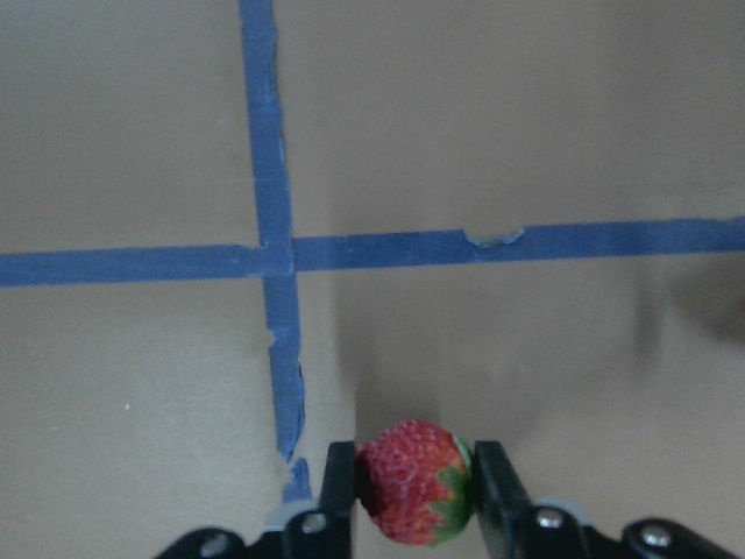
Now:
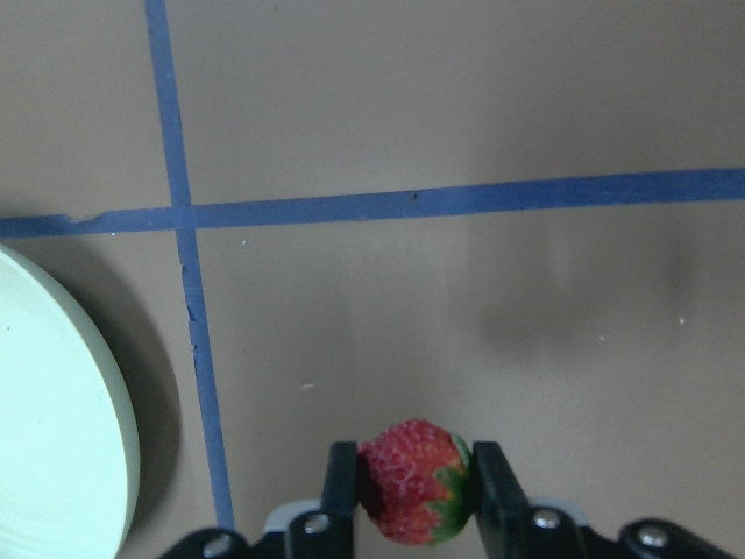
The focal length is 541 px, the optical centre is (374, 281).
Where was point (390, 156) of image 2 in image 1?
out of view
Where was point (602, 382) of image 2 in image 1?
[65, 475]
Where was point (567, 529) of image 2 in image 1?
on the gripper
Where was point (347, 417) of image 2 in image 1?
out of view
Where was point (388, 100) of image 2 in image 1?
out of view
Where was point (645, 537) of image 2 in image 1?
on the gripper
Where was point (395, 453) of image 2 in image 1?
moved
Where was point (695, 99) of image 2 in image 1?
[105, 177]
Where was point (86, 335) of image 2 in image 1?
out of view
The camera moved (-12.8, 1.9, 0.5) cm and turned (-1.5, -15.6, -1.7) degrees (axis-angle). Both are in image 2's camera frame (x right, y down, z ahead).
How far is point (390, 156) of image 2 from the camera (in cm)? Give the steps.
In image 1: out of view, so can't triangulate
Depth ≈ 19.3 cm
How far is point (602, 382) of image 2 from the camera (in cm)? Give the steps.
In image 1: (65, 475)
Lens distortion: small
Without the rotation = (65, 475) rotated by (1.5, 15.6, 1.7) degrees = (235, 434)
Disparity in x = 235 - 602 = -367 px
Pixels from centre = 235 - 374 = -139 px
Depth = (focal length × move right - pixels from centre × move ahead) / disparity = (541 × (-12.8) - (-139) × 0.5) / (-367) = (-6924.8 - (-69.5)) / (-367) = -6855.3 / (-367) = 18.7 cm
